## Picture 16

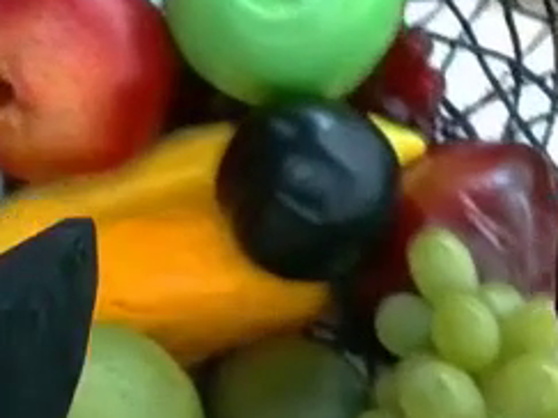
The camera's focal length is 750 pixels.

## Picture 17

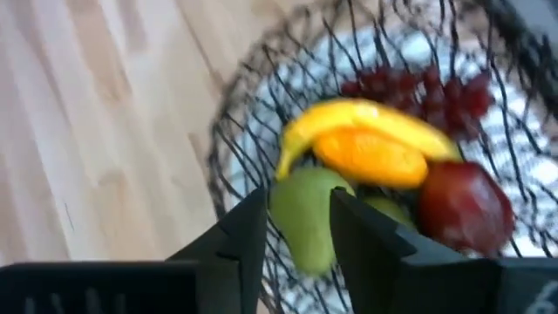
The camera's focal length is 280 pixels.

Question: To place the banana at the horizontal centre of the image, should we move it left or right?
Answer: left

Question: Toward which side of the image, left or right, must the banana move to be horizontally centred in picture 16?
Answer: right

